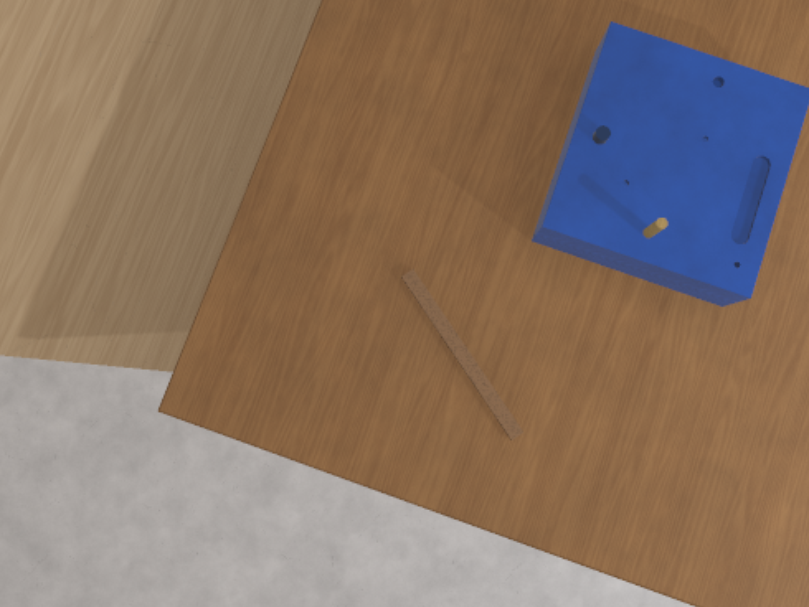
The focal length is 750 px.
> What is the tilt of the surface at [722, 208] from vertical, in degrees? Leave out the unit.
90
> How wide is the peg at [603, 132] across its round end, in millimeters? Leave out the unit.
12
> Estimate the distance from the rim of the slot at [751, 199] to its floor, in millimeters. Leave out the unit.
4
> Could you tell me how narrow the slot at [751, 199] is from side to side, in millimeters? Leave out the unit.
15
